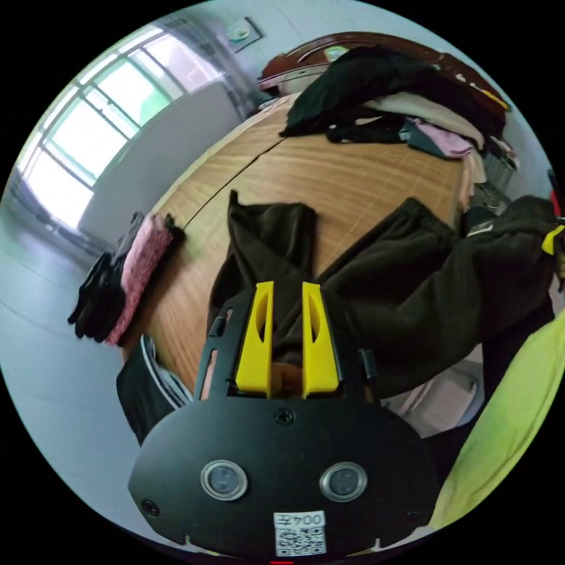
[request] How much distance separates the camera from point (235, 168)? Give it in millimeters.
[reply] about 699 mm
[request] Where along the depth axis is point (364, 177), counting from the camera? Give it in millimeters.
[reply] about 400 mm
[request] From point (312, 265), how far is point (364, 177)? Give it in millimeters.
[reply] about 335 mm
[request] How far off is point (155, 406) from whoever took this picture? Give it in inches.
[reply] about 12.2 in
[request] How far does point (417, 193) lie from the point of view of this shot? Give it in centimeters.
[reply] about 32.1 cm
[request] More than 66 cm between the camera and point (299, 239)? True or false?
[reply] false
